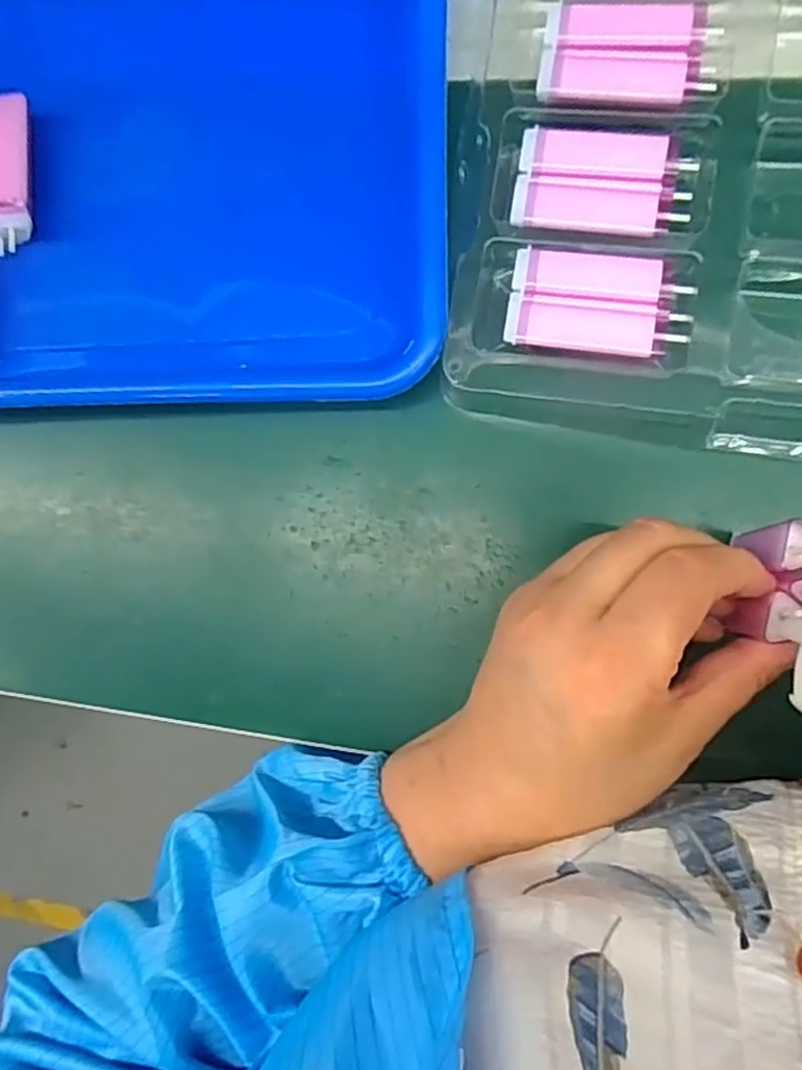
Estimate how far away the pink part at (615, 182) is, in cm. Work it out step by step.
Edge pixels: (515, 179), (692, 192)
Physical size ≈ 7.1 cm
Apparent size = √((692 - 515)² + (192 - 179)²) = 177 px
Focal length ≈ 700 px
Distance = focal length × physical size / apparent size = 700 × 7.1 / 177 = 28.1 cm
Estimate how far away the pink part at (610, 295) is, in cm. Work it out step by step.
Edge pixels: (508, 299), (691, 317)
Physical size ≈ 7.3 cm
Apparent size = √((691 - 508)² + (317 - 299)²) = 184 px
Distance = focal length × physical size / apparent size = 700 × 7.3 / 184 = 27.8 cm
